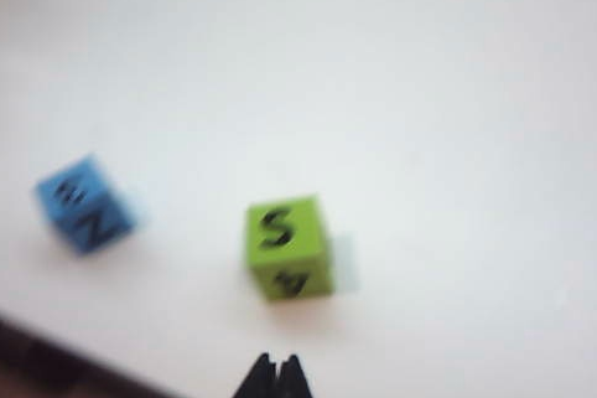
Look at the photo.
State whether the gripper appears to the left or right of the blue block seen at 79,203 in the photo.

Right

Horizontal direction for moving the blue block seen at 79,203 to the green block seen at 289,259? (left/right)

Right

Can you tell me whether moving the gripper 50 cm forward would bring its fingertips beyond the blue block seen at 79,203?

Yes

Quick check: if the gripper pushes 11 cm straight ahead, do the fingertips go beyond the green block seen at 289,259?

No

